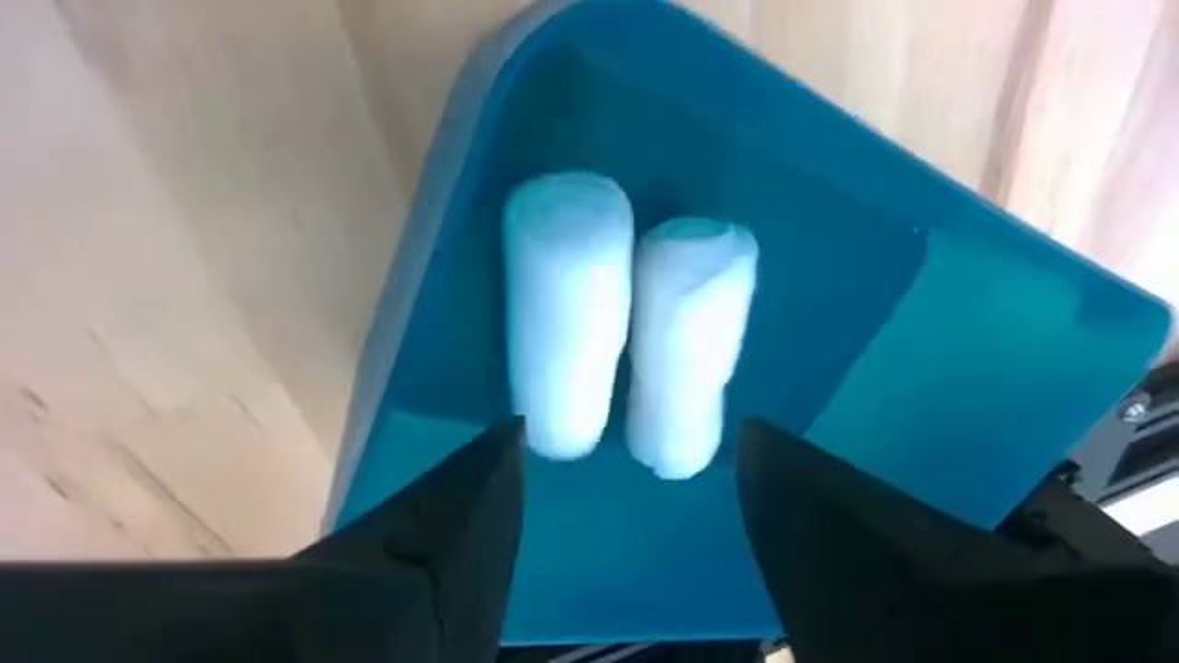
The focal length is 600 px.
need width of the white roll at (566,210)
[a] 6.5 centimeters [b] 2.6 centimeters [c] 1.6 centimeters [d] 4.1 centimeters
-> b
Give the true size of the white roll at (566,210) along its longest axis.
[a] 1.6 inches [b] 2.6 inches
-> b
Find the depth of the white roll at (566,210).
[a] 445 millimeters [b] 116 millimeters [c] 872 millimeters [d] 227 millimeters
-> b
